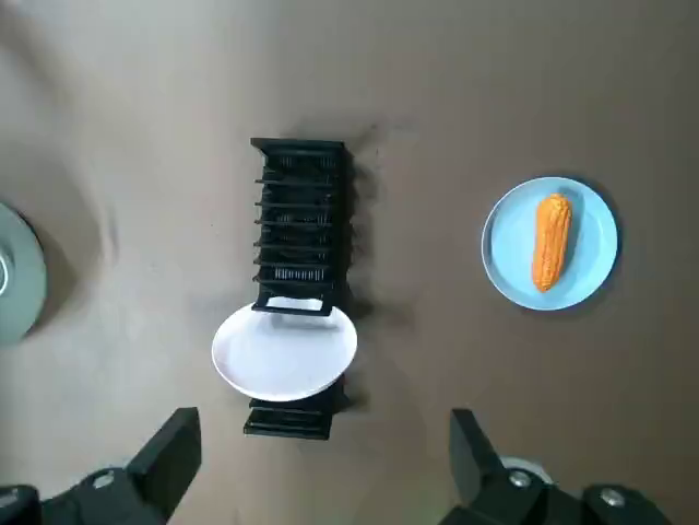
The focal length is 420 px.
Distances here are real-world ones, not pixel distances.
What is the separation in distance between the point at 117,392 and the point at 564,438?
0.700m

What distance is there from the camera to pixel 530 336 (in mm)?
619

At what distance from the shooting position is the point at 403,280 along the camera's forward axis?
0.622m

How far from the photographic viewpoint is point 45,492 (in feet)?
2.300

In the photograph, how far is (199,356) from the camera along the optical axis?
25.92 inches

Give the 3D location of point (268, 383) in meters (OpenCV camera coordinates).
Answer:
(-0.098, 0.141, 0.502)

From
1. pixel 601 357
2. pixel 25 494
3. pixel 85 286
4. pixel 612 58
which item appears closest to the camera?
pixel 25 494

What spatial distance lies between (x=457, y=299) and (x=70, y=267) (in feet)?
1.959

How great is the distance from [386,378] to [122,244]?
1.484 feet

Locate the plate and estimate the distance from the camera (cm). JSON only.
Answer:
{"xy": [507, 268], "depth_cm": 60.6}

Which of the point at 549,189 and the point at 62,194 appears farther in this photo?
the point at 62,194

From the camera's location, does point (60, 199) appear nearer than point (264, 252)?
No

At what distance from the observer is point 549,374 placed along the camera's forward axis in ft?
2.044

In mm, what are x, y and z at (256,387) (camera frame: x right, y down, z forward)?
(-110, 143, 492)

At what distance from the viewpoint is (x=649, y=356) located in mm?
610

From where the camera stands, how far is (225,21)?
1.962 ft

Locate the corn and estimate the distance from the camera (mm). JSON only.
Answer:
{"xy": [548, 240], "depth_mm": 560}

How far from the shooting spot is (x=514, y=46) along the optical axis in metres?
0.575

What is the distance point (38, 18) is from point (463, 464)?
31.89 inches
